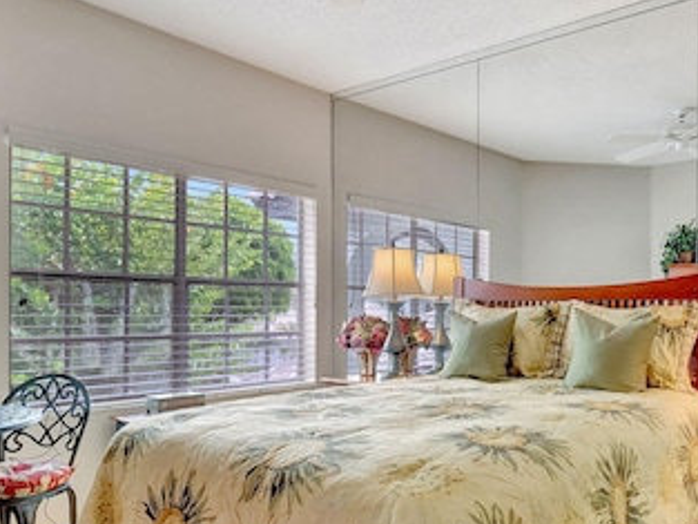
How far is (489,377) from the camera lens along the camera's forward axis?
10.2 ft

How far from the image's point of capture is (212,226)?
4.40 meters

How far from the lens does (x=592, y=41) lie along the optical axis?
356cm

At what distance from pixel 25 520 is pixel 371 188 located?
3043mm

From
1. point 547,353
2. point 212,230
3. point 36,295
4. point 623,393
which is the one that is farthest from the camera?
point 212,230

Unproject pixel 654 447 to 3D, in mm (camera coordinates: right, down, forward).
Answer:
(1051, 636, 2025)

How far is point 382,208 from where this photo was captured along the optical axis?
4.90 metres

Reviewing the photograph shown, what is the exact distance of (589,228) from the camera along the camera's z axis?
3.44 m

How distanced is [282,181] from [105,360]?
1.65 metres

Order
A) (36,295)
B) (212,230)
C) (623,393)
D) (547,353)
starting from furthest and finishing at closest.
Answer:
(212,230)
(36,295)
(547,353)
(623,393)

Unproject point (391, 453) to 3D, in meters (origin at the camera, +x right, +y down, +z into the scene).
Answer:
(0.12, 0.50, 1.65)

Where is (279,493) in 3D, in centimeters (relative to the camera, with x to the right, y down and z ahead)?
(-16, 58, 162)

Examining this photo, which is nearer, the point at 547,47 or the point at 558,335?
the point at 558,335

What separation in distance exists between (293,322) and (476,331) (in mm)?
1840

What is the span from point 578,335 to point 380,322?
5.45 ft

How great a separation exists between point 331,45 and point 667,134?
2127mm

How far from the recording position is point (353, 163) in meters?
5.00

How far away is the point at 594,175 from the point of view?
3.57 meters

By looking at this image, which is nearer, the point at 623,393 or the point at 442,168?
the point at 623,393

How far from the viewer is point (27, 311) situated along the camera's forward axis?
3.68 m

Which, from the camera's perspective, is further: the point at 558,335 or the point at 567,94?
the point at 567,94

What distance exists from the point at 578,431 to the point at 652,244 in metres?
1.68

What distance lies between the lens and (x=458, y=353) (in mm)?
3298
